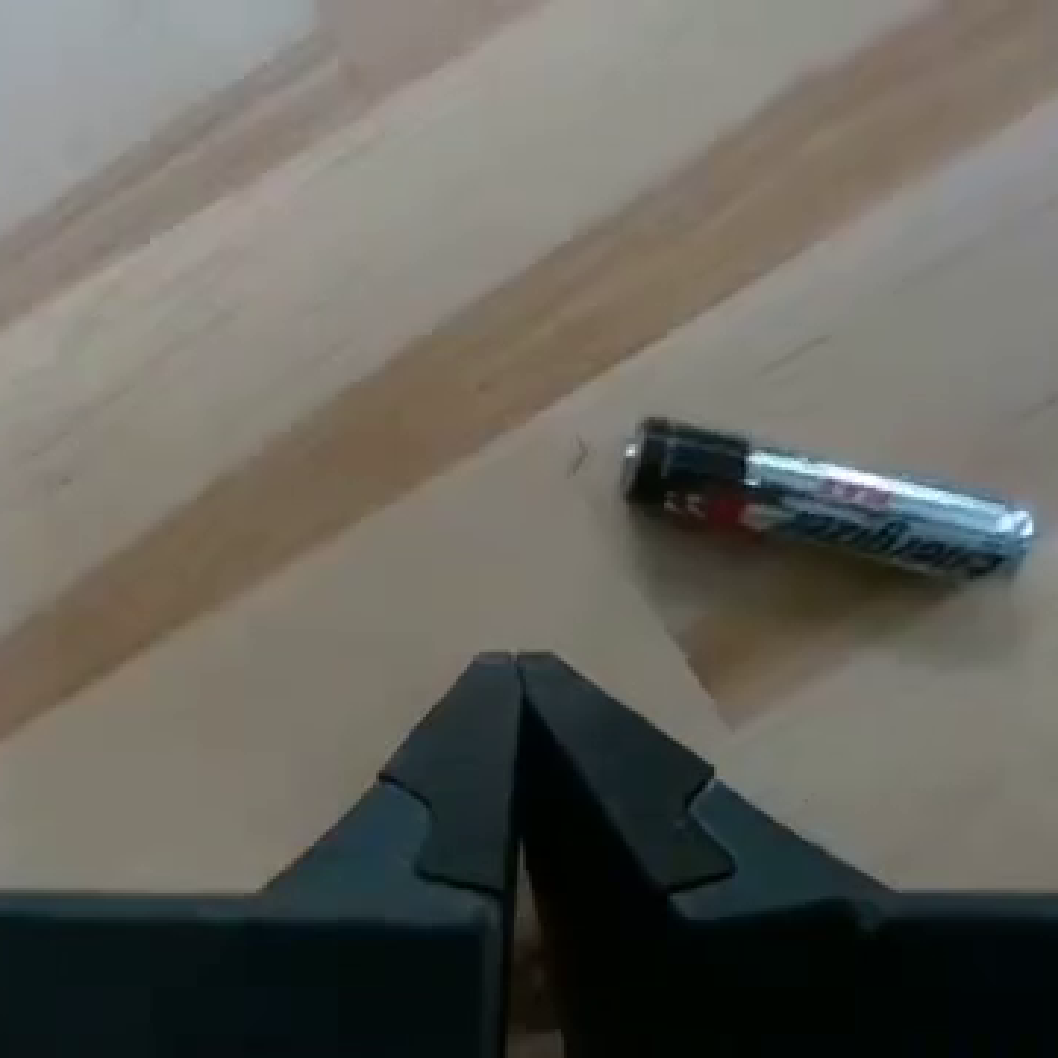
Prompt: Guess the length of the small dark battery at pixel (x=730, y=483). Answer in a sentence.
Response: The longest visible dimension of the small dark battery at pixel (x=730, y=483) is 4.4 centimetres.

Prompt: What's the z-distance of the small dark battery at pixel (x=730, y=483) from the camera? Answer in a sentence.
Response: From the lens, the small dark battery at pixel (x=730, y=483) is about 10.3 centimetres away.

